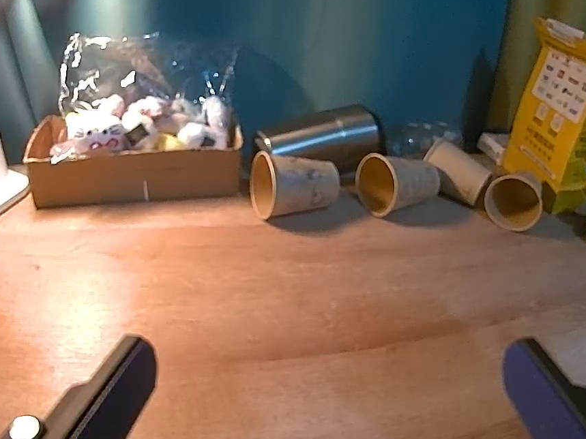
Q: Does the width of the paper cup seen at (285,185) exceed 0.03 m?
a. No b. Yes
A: b. Yes
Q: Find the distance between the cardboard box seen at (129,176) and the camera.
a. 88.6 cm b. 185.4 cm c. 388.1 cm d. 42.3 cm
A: d. 42.3 cm
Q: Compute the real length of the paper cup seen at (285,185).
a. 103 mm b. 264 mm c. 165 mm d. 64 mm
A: a. 103 mm
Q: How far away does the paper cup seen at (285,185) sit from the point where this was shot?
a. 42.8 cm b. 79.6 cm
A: a. 42.8 cm
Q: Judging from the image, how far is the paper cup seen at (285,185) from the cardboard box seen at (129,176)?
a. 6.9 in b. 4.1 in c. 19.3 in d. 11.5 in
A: a. 6.9 in
